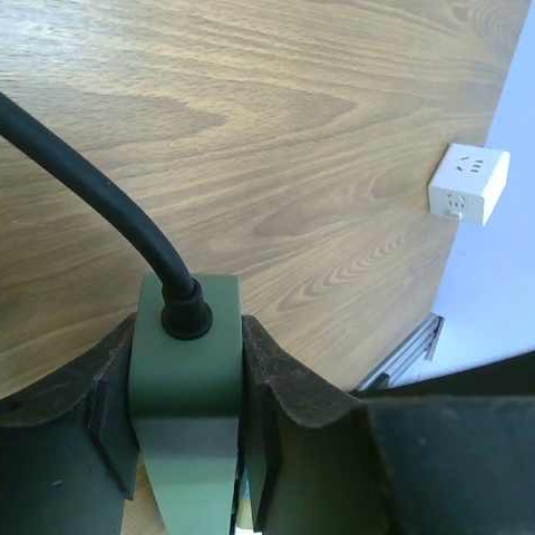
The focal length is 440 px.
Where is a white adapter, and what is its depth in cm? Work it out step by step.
Position in the image: (468, 181)
Edges: (459, 218), (475, 146)
Span in the image = sqrt((475 - 459)^2 + (218 - 146)^2) = 74 px
Actual span: about 7.7 cm
Depth = focal length * actual span / span in the image = 440 * 7.7 / 74 = 45.8 cm
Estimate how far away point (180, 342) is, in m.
0.112
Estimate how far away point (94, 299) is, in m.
0.183
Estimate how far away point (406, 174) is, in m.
0.410
